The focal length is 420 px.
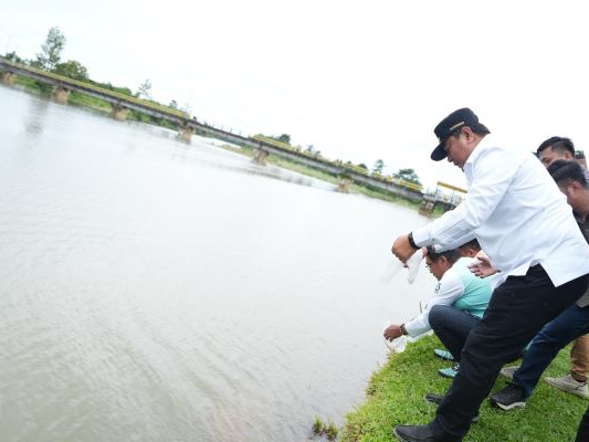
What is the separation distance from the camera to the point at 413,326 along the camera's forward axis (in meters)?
3.94

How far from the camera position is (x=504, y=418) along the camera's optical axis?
3.60 m

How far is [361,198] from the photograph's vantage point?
1584 inches

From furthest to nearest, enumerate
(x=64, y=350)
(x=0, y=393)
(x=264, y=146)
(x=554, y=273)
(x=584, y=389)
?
(x=264, y=146), (x=584, y=389), (x=64, y=350), (x=0, y=393), (x=554, y=273)

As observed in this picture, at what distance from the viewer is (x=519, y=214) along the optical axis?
2.53m

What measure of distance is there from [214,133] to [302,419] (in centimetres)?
5260

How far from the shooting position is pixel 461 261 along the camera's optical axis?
4002mm

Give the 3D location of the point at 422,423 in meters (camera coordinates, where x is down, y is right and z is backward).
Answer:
(1.58, 1.00, -3.29)

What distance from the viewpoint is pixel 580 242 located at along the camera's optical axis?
253cm

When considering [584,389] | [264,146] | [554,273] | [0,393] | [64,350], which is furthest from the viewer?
[264,146]

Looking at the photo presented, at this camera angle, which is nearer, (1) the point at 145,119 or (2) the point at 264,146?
(2) the point at 264,146

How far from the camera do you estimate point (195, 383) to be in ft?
12.1

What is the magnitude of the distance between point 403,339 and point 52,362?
343cm

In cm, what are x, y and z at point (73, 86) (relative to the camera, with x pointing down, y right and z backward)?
(-1753, -2885, -5459)

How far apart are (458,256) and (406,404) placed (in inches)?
60.4

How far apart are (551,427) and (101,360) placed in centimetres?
392

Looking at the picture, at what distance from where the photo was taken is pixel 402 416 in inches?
133

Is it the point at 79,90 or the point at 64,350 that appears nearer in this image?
the point at 64,350

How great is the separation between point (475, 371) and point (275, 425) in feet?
5.73

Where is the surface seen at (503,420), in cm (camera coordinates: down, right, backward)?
(167, 175, -355)

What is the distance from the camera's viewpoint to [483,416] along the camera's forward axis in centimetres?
356

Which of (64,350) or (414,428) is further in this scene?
(64,350)

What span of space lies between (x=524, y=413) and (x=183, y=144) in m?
43.0
